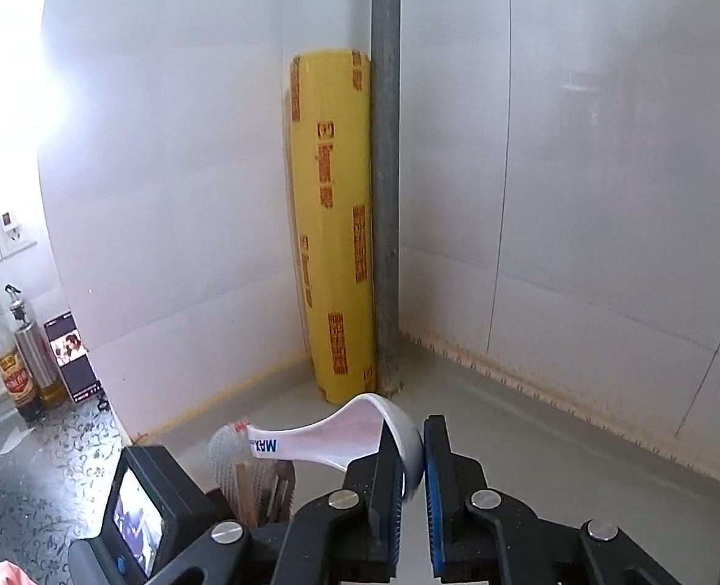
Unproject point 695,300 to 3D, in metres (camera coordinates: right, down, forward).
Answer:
(0.340, 0.000, 0.275)

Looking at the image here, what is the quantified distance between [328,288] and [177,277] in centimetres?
18.1

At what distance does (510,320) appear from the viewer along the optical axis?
472 mm

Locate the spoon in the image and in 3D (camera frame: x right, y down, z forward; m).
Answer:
[334, 436], at (-0.012, 0.060, 0.151)

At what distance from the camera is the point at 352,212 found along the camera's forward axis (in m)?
0.42

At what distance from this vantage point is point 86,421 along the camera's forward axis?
501mm

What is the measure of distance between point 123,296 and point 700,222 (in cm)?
60.5

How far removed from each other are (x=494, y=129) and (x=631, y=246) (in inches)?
8.17

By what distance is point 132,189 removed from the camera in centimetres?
33.7

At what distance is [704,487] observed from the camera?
274 millimetres

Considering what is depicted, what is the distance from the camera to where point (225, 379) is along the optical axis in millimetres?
487

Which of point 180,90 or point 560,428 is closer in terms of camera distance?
point 180,90

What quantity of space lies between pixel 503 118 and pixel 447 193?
0.13 meters

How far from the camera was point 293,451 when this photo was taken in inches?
6.31

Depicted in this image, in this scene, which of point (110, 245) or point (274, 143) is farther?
point (274, 143)

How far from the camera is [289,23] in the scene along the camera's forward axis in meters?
0.38

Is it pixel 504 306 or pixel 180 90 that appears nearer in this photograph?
pixel 180 90

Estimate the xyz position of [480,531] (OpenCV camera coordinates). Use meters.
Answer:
(0.024, 0.050, 0.065)
